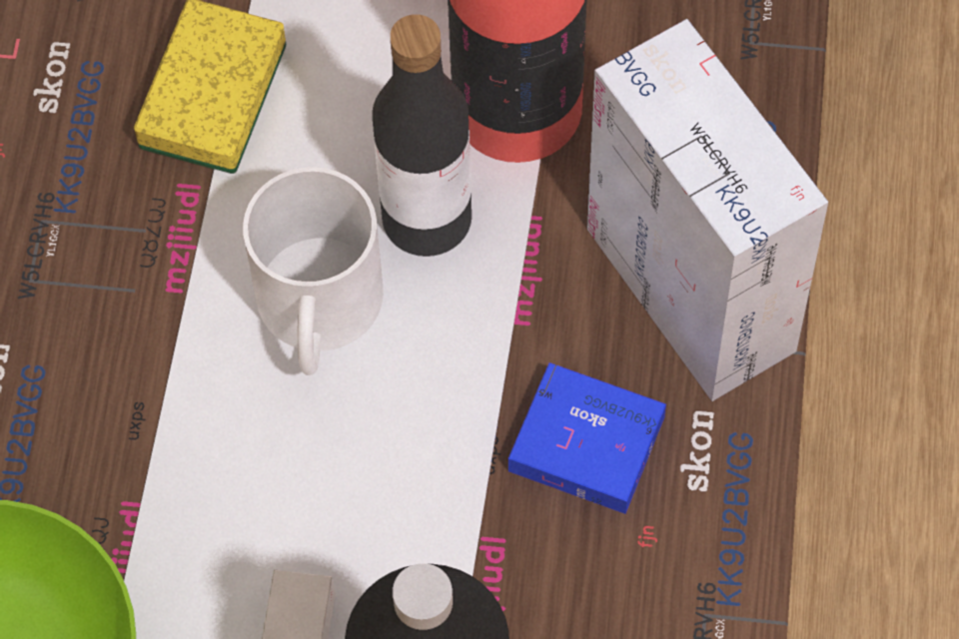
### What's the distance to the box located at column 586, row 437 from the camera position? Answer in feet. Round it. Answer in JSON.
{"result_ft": 6}

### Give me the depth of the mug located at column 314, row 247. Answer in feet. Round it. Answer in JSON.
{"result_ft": 6}

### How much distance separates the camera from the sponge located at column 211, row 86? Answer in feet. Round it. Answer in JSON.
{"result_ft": 6}

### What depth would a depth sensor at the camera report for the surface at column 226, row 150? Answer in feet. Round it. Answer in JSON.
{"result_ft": 6}

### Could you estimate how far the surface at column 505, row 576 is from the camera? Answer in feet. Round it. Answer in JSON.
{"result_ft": 6}

